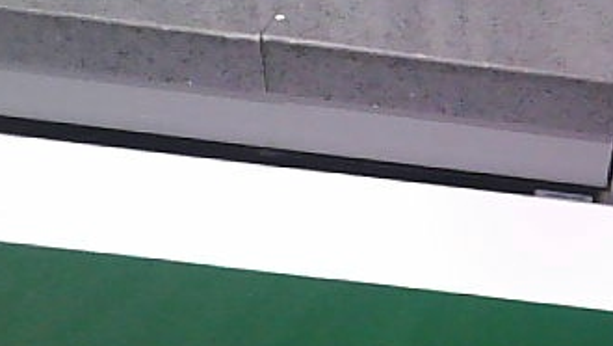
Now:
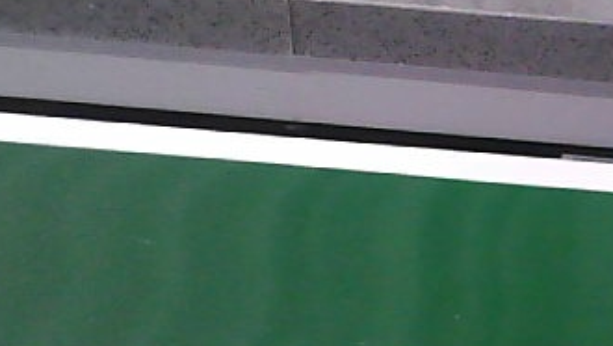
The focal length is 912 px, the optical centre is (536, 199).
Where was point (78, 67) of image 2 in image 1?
[46, 88]
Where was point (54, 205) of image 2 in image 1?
[30, 328]
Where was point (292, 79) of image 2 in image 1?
[265, 109]
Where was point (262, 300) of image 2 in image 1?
out of view
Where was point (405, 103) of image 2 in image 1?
[380, 136]
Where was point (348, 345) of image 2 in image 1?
out of view
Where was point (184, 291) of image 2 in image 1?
out of view
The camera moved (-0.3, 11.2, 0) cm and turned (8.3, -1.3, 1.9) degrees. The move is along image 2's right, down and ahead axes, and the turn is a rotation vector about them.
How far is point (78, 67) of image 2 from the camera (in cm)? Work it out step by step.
Same point in image 1: (46, 88)
Lens distortion: small
With the camera's turn undone = (46, 88) rotated by (-8.3, 1.3, -1.9) degrees = (74, 237)
Shift in y = 237 − 67 = 170 px
Pixels from centre = 237 − 199 = 38 px
Depth = (focal length × move down − pixels from centre × move ahead) / shift = (912 × 11.2 − 38 × 0) / 170 = (10214.4 − 0) / 170 = 10214.4 / 170 = 60.1 cm
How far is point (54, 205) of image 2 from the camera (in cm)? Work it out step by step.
Same point in image 1: (30, 328)
Lens distortion: small
With the camera's turn undone = (30, 328) rotated by (-8.3, 1.3, -1.9) degrees = (47, 481)
Shift in y = 481 − 205 = 276 px
Pixels from centre = 481 − 199 = 282 px
Depth = (focal length × move down − pixels from centre × move ahead) / shift = (912 × 11.2 − 282 × 0) / 276 = (10214.4 − 0) / 276 = 10214.4 / 276 = 37.0 cm
